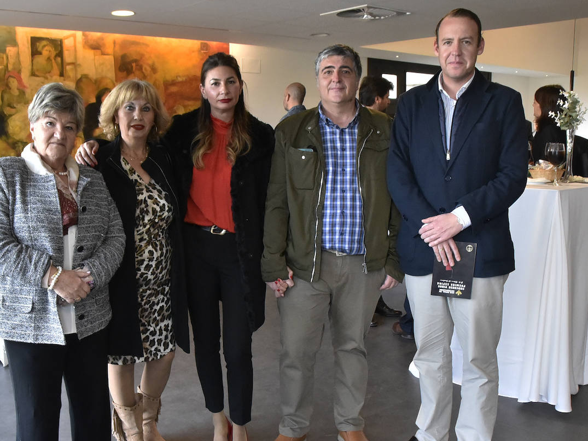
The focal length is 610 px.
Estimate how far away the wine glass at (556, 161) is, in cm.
369.7
